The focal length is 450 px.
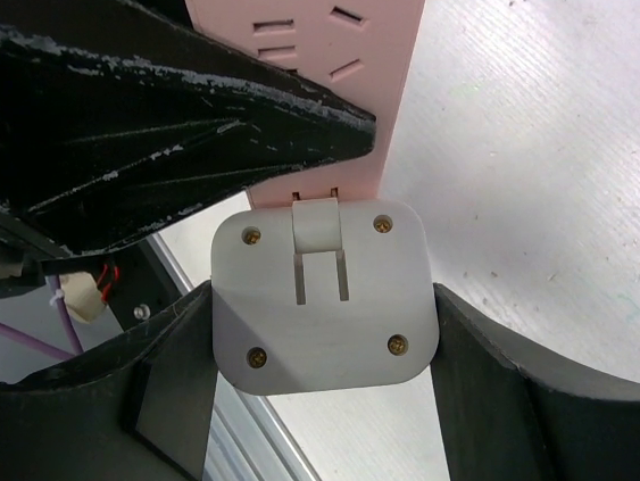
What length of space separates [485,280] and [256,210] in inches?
6.35

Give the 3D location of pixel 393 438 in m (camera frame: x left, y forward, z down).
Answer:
(-0.048, 0.285, 0.127)

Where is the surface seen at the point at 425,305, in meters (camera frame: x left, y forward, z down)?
(-0.030, 0.127, 0.018)

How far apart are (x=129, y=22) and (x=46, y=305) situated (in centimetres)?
47.3

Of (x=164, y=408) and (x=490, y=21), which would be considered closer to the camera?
(x=164, y=408)

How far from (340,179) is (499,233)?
0.478ft

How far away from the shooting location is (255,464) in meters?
0.338

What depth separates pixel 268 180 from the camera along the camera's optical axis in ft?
0.414

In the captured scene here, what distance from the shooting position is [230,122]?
3.54 inches

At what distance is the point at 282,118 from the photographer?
0.303 ft

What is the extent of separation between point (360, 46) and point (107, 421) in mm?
80

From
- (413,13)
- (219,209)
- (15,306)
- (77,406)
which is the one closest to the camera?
(77,406)

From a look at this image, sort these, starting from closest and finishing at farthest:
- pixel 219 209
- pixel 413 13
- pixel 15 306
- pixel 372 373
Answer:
pixel 413 13 < pixel 372 373 < pixel 219 209 < pixel 15 306

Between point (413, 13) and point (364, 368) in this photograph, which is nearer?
point (413, 13)

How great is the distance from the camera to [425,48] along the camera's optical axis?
255 millimetres

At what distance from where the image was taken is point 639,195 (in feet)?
0.689

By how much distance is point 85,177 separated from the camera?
0.299ft

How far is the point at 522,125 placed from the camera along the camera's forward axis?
233 mm

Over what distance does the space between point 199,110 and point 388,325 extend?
76 millimetres

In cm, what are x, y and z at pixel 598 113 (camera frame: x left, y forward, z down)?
(-13.8, 21.6, -6.3)

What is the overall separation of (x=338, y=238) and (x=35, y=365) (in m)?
0.478

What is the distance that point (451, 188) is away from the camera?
0.254 meters

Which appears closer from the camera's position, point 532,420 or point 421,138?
point 532,420
